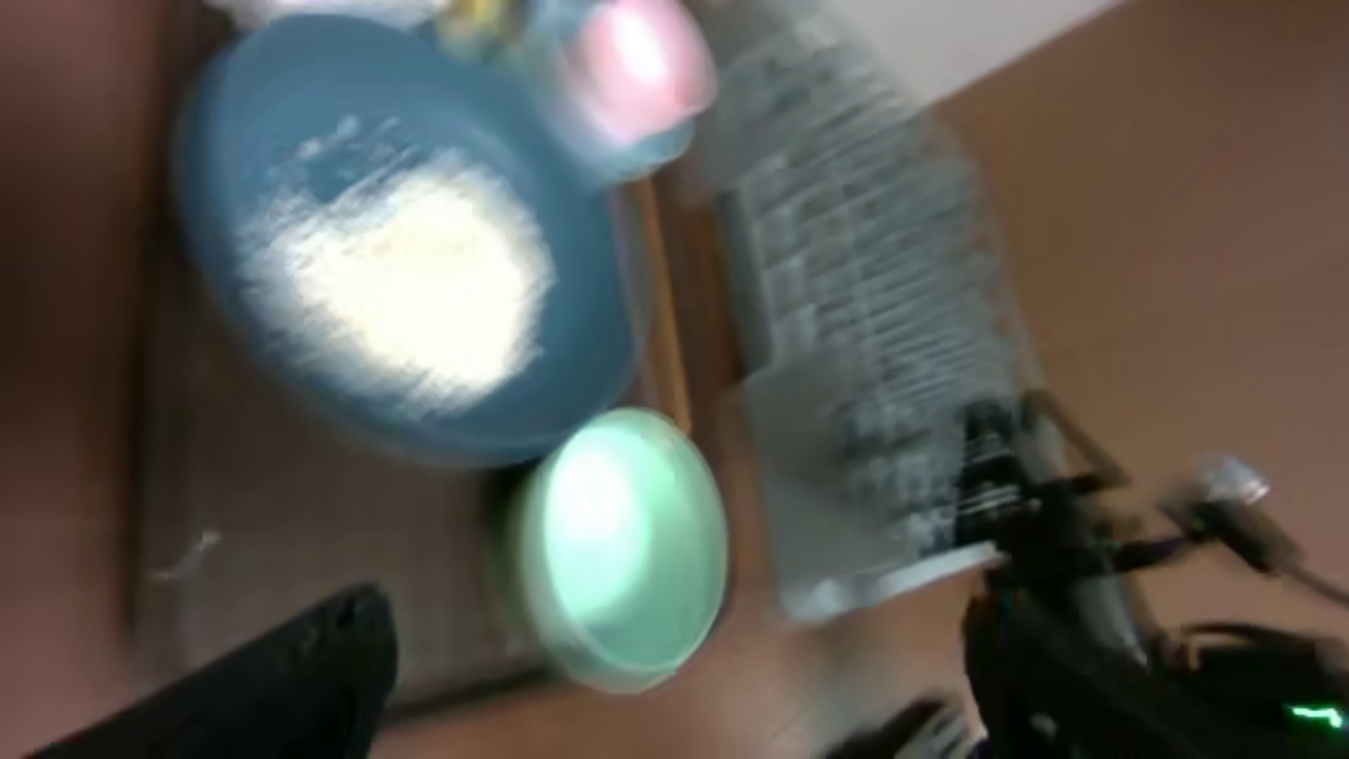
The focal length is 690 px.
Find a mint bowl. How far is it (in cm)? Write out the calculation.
Location: (622, 542)
Edges: (521, 610), (719, 498)
Size in the image = √((719 - 521)² + (610 - 498)²) = 227 px
Physical size ≈ 11.8 cm
Depth = focal length · physical size / size in the image = 690 · 11.8 / 227 = 35.9 cm
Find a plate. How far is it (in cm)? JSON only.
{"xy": [232, 127], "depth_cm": 24.8}
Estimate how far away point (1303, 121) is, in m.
0.767
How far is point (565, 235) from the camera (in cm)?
37.5
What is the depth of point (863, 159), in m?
0.614
